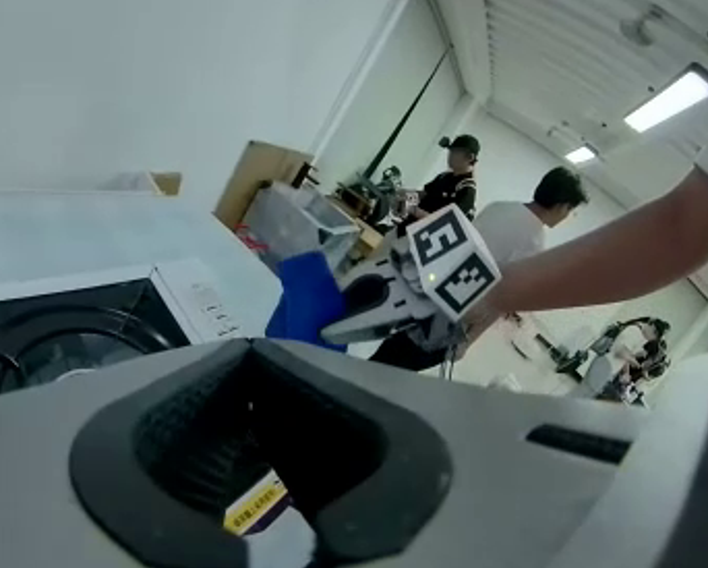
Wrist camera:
the surface at column 475, row 241/the surface at column 506, row 181 closer to camera - the surface at column 475, row 241
closer to viewer the surface at column 203, row 106 vs the surface at column 435, row 326 - the surface at column 435, row 326
line length the surface at column 514, row 75 to the surface at column 75, row 256 - 4847 millimeters
range to the surface at column 514, row 75 - 3532 millimeters
distance from camera to the surface at column 75, row 256 - 299 millimeters
range to the surface at column 148, row 330 - 236 millimeters
the surface at column 148, row 330–the surface at column 506, row 181 distance - 5747 millimeters
